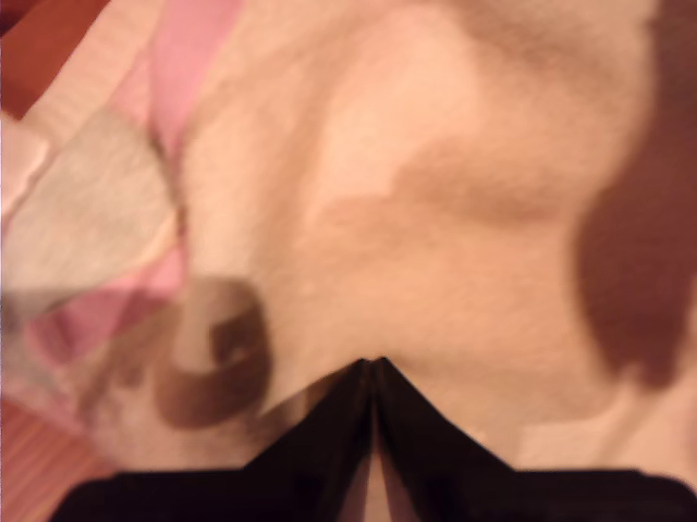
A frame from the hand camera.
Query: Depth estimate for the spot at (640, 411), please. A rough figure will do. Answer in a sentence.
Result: Relative to the camera, the spot at (640, 411) sits at a depth of 138 mm.
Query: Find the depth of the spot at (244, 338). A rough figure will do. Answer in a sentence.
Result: In this image, the depth of the spot at (244, 338) is roughly 125 mm.
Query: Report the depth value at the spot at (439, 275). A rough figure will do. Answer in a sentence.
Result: In camera coordinates, the spot at (439, 275) has a depth of 132 mm.
